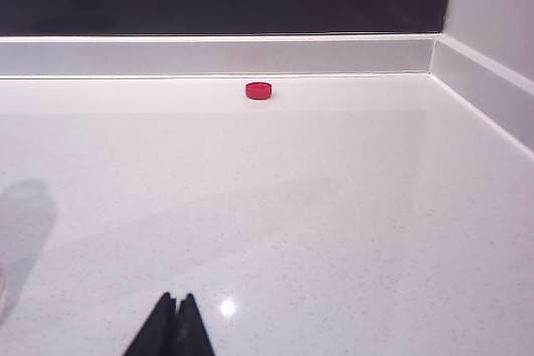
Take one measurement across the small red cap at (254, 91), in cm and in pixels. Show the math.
True size ≈ 3.1 cm
Edges: (245, 91), (271, 91)
Apparent size = 271 − 245 = 26 px
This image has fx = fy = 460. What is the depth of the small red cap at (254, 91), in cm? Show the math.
Distance = focal length × true size / apparent size = 460 × 3.1 / 26 = 54.8 cm
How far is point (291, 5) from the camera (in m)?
0.639
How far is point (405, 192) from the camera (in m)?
0.367
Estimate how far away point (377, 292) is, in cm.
26.7
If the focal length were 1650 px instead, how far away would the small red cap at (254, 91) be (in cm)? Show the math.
Distance = focal length × true size / apparent size = 1650 × 3.1 / 26 = 196.7 cm
